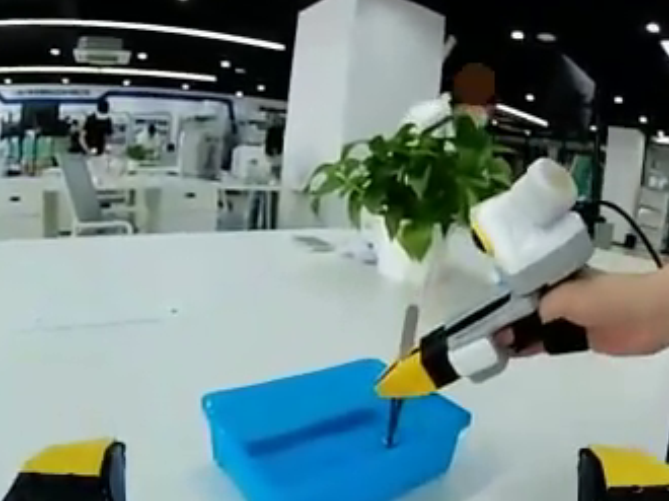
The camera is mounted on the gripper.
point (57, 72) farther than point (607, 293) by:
4143mm
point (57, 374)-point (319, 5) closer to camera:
point (57, 374)
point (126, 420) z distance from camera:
323mm
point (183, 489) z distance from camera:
258mm
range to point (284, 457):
307mm
